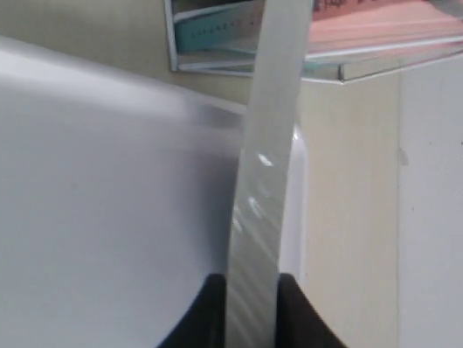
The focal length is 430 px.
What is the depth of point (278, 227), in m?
0.092
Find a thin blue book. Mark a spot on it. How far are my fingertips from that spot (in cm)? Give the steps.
Where the fingertips would meet: at (250, 306), depth ~ 12.0 cm
Thin blue book: at (259, 201), depth ~ 9.2 cm
Ahead = object depth - fingertip depth = 9.2 - 12.0 = -2.8 cm
Right of the fingertips ~ 0.2 cm
Down from the fingertips ~ -3.0 cm
Distance = sqrt(ahead**2 + right**2 + down**2) = sqrt((-2.8)**2 + 0.2**2 + (-3.0)**2) = 4.1 cm
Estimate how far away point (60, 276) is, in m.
0.213
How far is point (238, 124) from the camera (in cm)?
29.6
